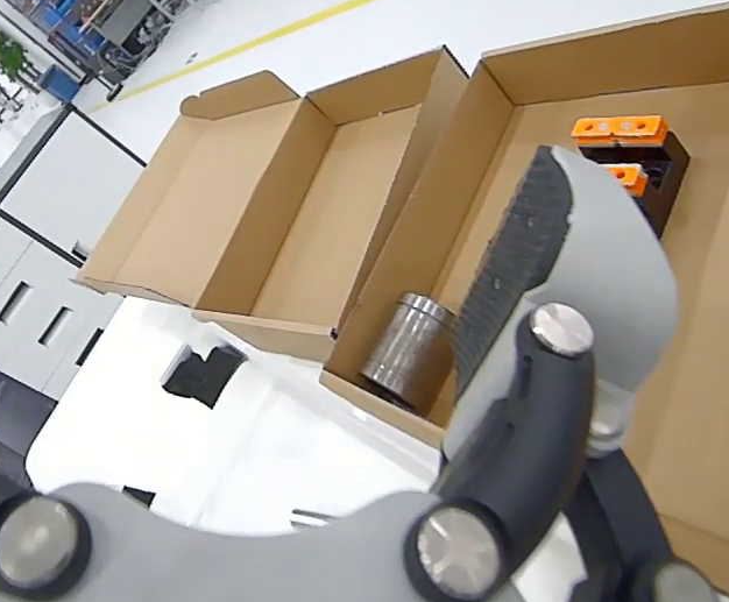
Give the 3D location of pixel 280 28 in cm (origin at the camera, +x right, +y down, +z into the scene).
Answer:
(-49.0, -158.8, 305.7)

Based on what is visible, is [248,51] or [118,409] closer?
[118,409]

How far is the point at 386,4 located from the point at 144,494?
94.15 inches

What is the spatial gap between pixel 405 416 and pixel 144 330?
20.10 inches

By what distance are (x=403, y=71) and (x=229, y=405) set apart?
1.290ft

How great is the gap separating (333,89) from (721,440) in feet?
1.71

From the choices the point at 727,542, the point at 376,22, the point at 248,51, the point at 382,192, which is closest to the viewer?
the point at 727,542

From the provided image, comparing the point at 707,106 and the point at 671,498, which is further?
the point at 707,106

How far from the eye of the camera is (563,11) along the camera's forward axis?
1.66m

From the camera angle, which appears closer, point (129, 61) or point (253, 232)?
point (253, 232)

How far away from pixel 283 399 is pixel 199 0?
5.10 metres

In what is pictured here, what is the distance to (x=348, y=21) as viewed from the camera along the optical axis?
254.9 cm

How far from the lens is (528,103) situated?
20.40 inches

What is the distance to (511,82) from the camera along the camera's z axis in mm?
502

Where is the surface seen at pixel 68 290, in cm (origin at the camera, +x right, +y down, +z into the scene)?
(-83.0, -0.7, 148.0)

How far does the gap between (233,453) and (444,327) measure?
252mm

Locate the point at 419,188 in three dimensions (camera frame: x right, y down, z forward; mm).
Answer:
(45, -91, 473)

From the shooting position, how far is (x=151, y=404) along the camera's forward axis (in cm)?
67.0

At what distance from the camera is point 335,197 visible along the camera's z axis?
64.5 centimetres

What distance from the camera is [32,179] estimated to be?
1359 mm

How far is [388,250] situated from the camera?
0.46m

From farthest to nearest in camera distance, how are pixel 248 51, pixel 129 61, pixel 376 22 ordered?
pixel 129 61 → pixel 248 51 → pixel 376 22

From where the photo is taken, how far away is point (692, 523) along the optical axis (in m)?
0.27
